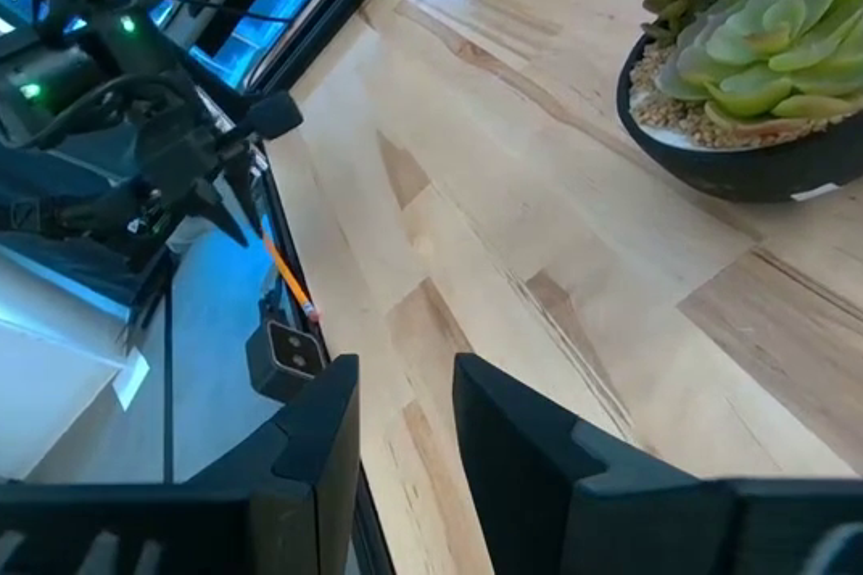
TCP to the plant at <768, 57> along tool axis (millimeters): 83
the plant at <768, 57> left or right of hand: right
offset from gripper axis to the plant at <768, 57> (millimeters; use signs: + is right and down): [118, -66]
